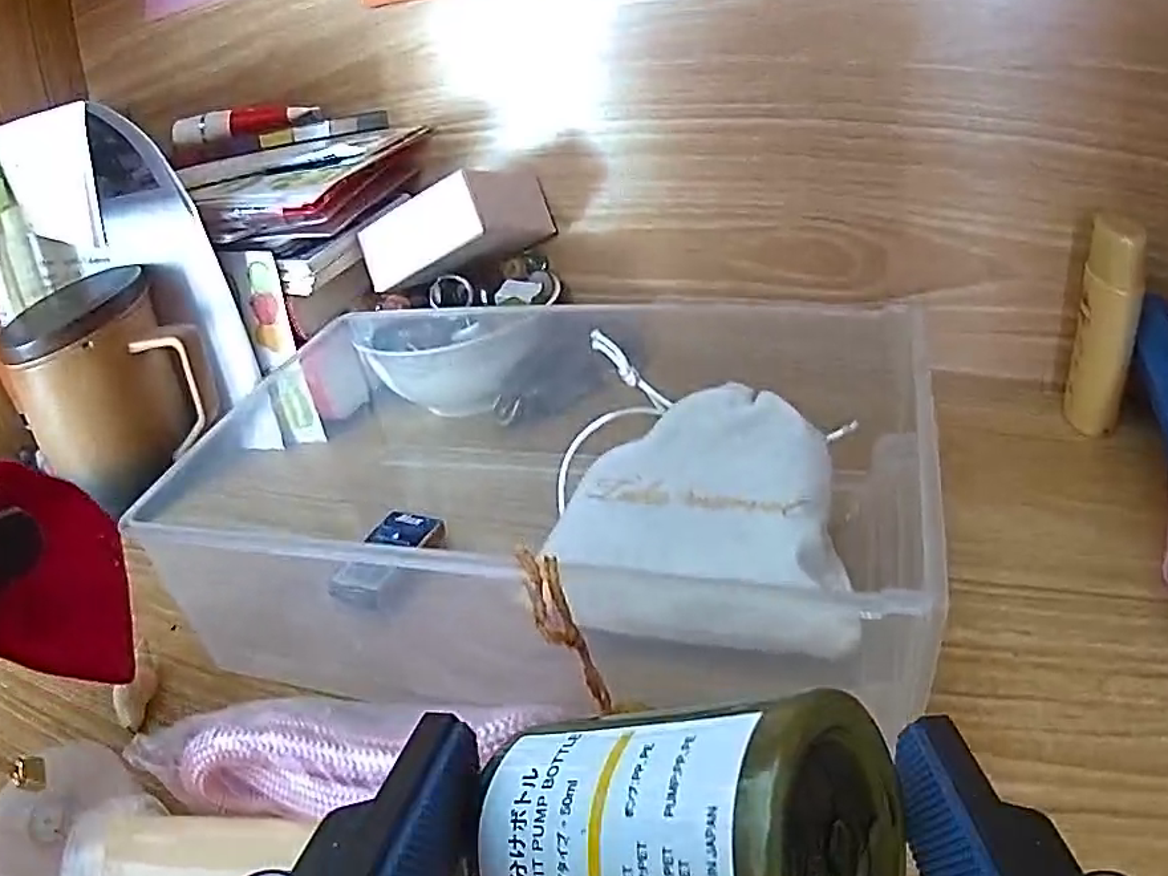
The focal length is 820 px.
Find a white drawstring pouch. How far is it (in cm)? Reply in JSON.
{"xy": [690, 531], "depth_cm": 25.8}
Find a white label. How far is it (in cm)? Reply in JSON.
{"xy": [601, 824], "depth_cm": 9.3}
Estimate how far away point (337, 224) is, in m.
0.346
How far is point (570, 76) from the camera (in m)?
0.366
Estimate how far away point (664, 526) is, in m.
0.261
